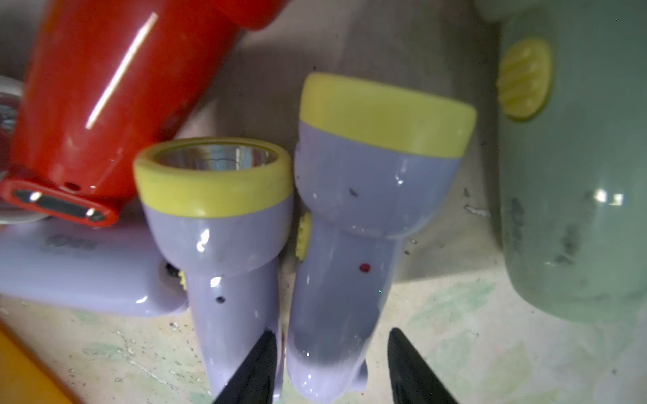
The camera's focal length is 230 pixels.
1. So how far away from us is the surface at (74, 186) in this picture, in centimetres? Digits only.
7.5
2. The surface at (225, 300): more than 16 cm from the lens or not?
no
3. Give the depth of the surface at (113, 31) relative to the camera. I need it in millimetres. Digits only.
56
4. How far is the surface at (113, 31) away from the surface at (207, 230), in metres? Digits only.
0.051
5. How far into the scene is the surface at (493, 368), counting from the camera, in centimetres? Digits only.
12.6
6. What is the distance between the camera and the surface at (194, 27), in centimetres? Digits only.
5.7
